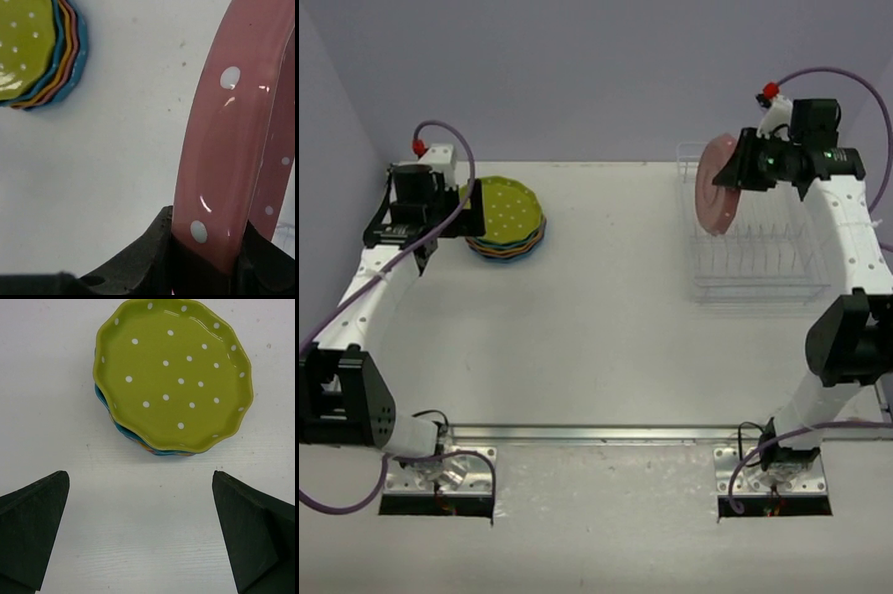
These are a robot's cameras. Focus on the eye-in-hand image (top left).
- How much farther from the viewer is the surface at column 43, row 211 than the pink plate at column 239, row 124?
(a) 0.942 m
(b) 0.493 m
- b
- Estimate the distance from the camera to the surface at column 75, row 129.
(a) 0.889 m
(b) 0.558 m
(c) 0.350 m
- b
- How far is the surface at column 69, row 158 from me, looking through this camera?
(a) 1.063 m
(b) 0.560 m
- b
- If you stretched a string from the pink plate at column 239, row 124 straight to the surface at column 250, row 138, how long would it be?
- 0.005 m
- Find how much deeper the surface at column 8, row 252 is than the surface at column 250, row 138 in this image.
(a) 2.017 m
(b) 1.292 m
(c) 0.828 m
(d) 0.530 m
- d
